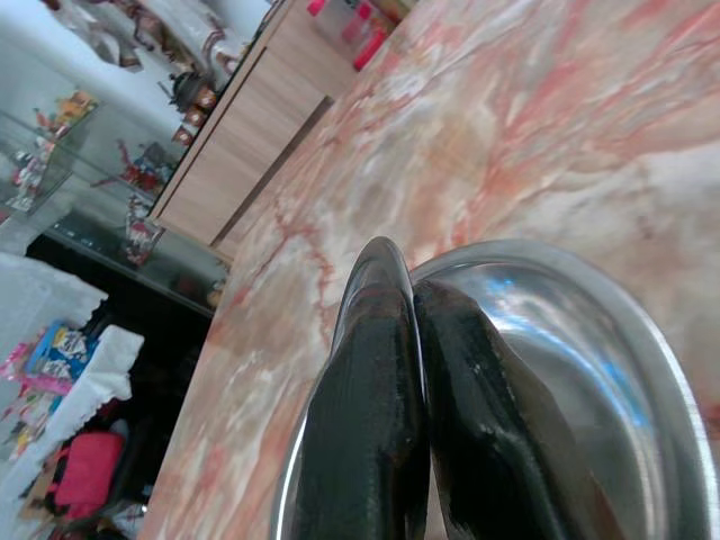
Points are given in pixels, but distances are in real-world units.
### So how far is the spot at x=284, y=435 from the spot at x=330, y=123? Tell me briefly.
Approximately 54.8 centimeters.

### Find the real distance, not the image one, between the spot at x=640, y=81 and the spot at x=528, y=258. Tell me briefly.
My estimate is 11.9 centimeters.

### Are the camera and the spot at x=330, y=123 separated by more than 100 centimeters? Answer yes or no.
No.

